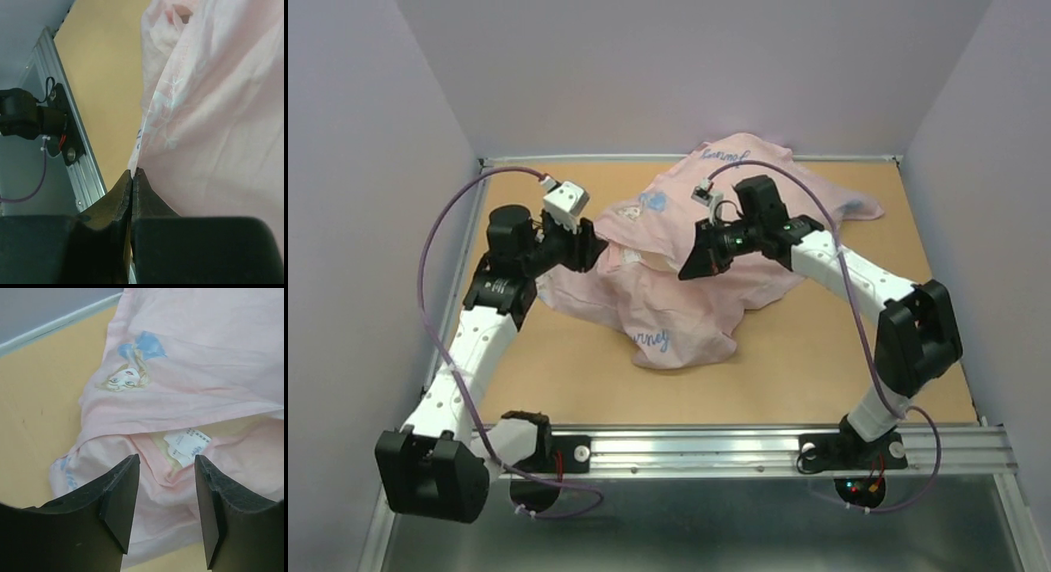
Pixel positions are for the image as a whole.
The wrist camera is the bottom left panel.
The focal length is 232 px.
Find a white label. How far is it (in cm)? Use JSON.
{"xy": [189, 443], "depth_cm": 27.8}
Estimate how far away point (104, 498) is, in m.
0.08
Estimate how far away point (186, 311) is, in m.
0.42
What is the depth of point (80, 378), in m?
0.42
